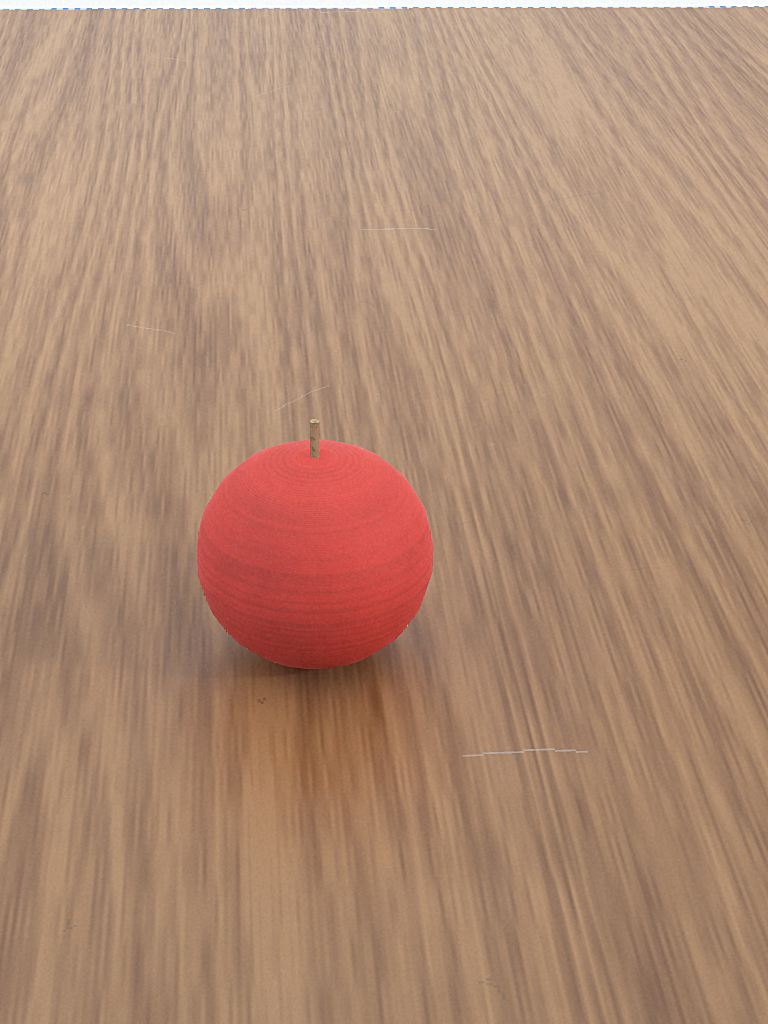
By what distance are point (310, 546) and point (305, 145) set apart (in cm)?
46.9

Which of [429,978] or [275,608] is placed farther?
[275,608]

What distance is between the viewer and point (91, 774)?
1.490 ft

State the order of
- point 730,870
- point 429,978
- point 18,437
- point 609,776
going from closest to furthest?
point 429,978 < point 730,870 < point 609,776 < point 18,437

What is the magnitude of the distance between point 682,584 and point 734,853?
12.1 centimetres

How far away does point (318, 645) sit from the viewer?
0.472m

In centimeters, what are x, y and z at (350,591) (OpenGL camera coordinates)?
(-0.8, -2.0, -46.4)

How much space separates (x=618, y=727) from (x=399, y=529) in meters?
0.076

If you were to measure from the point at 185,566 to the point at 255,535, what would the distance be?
0.270ft

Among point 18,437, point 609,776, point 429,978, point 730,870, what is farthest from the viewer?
point 18,437

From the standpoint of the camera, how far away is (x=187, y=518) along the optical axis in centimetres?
56.8

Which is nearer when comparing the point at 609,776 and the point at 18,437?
the point at 609,776

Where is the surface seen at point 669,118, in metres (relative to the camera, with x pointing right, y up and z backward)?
(0.145, 0.200, -0.940)

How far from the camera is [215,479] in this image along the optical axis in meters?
0.590

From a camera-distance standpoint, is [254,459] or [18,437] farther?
[18,437]

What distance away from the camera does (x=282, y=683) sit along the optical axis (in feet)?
1.608

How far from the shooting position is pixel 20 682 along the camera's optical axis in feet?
1.603

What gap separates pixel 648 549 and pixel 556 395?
0.109 m

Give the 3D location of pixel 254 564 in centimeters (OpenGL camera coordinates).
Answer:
(-3.2, -1.3, -46.5)

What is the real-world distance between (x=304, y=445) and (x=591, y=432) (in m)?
0.166

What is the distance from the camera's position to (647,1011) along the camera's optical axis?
15.20 inches

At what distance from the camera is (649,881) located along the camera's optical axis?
0.422m

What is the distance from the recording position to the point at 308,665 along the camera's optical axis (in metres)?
0.482
